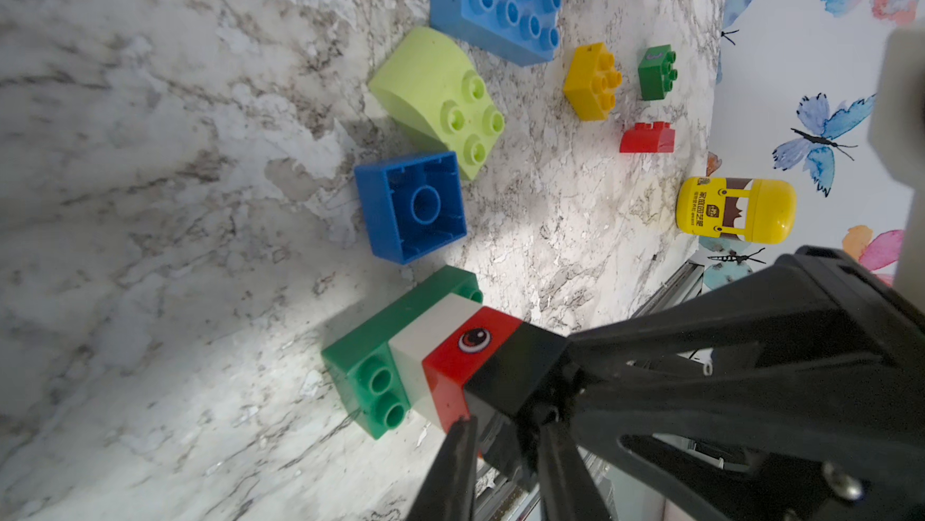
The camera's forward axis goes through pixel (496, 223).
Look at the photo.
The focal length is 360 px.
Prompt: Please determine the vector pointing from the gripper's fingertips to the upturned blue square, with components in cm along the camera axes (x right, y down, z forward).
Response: (-3.2, -5.9, 3.0)

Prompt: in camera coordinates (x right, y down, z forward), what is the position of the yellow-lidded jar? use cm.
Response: (28.2, -2.8, 43.0)

